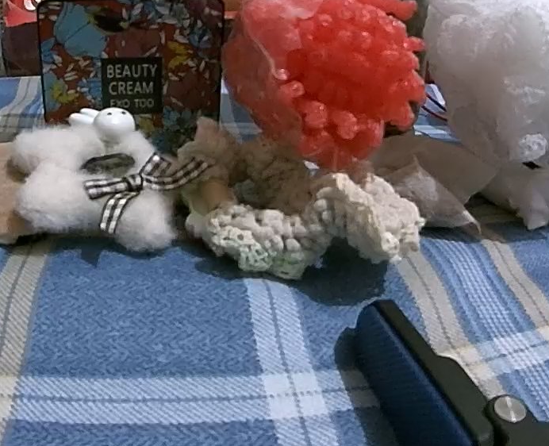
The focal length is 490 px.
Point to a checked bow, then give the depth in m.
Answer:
(131, 186), 0.137 m

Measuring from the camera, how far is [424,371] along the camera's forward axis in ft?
0.293

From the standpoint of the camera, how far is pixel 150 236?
0.439 ft

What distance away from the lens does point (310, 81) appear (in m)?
0.123

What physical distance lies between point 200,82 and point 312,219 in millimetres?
78

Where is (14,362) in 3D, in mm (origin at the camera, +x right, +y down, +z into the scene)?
(-56, 33, 96)

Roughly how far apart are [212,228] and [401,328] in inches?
2.42

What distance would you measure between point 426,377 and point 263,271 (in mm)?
61

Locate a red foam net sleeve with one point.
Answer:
(323, 70)

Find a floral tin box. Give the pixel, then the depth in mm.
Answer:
[132, 67], 165 mm

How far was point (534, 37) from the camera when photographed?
5.29 inches

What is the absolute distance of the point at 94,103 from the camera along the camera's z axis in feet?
0.550

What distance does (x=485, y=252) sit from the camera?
0.519 feet

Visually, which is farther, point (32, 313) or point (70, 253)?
point (70, 253)

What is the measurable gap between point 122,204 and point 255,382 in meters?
0.061

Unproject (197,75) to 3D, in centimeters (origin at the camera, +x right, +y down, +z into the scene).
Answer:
(-2.8, -5.5, 17.4)

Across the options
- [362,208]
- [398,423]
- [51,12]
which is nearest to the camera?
[398,423]

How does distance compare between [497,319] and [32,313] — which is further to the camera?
[497,319]

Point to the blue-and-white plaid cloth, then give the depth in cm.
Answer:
(119,409), 9.3 cm

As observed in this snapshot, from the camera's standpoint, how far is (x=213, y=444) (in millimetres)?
90

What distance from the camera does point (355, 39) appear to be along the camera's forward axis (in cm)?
11.8
